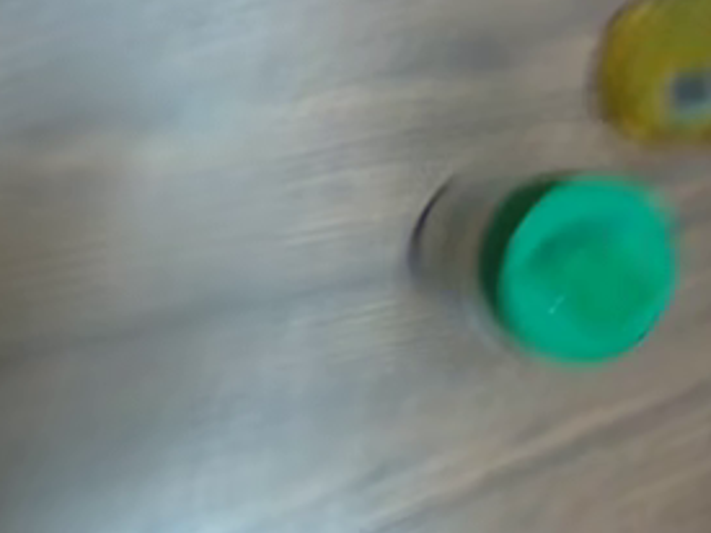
How wide does the hand have to open to take the green-lidded container at (544, 247)? Give it in cm. -> 6.2
Along whichever side is longest, how long is the green-lidded container at (544, 247)? Give it in cm. -> 10.3
